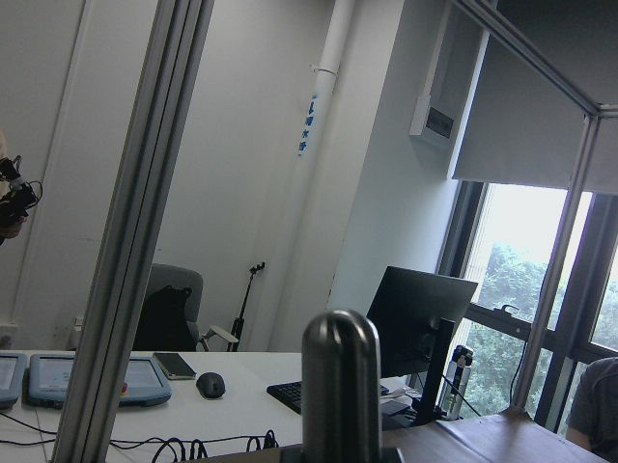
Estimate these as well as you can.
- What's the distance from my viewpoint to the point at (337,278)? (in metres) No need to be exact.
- 2.5 meters
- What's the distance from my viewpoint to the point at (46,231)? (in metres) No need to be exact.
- 2.3 meters
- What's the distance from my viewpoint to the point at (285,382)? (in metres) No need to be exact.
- 1.4 meters
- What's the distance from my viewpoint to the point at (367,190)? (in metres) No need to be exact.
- 2.6 meters
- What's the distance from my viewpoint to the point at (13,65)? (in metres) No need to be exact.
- 2.1 meters
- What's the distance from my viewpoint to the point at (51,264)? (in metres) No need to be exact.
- 2.3 meters
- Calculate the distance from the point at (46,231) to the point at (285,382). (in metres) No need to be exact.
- 1.6 meters
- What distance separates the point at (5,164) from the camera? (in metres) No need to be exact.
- 1.0 meters
